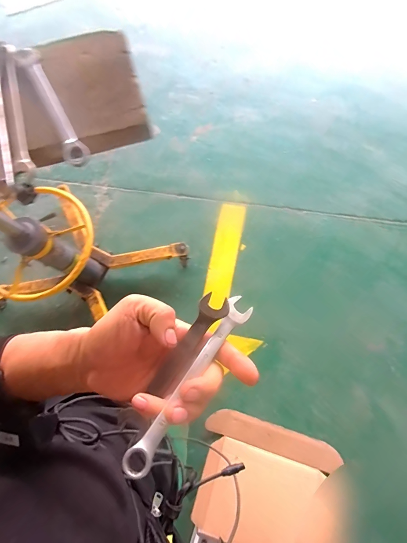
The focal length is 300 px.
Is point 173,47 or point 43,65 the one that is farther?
point 173,47

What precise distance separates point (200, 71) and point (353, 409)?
5.931 ft

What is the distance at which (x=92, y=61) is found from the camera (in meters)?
0.492

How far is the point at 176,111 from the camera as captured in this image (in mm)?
1580

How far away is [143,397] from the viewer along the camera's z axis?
24.5cm

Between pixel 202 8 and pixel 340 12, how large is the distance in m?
0.962

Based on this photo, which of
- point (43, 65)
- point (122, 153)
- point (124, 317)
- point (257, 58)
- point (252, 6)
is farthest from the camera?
point (252, 6)

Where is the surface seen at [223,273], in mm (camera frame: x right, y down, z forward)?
(96, 11, 1424)

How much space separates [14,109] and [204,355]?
493mm

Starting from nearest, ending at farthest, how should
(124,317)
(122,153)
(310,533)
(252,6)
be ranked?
(124,317) < (310,533) < (122,153) < (252,6)

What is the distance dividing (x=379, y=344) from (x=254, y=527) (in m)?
0.892

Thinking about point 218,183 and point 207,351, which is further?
point 218,183

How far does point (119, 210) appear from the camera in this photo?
1522mm

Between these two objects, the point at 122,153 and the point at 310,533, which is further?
the point at 122,153

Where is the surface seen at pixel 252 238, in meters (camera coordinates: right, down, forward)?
(0.237, -0.162, 1.480)

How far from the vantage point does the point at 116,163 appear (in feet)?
5.033

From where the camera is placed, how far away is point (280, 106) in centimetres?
157.1

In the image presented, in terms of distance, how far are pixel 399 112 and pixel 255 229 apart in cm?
111.8

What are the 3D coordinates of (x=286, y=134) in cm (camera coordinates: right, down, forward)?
(42.7, -70.3, 155.5)

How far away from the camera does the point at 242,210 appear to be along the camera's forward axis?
145.3 centimetres

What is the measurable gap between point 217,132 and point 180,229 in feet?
1.828

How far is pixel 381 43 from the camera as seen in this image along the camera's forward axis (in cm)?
202.2

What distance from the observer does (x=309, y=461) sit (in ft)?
4.060
